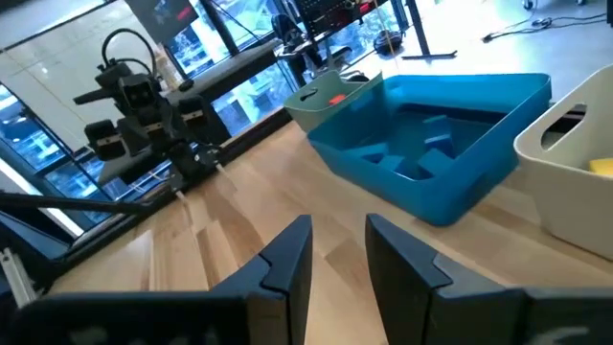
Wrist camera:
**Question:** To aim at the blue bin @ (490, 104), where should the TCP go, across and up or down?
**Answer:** Correction is 8.3 inches right and 0.0 inches up.

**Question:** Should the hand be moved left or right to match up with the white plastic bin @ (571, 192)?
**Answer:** right

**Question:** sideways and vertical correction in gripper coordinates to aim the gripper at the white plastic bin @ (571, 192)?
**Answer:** The gripper should go 6.2 inches right and 1.0 inches down.

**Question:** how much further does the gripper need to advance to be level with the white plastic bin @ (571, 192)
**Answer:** 3.4 inches ahead.

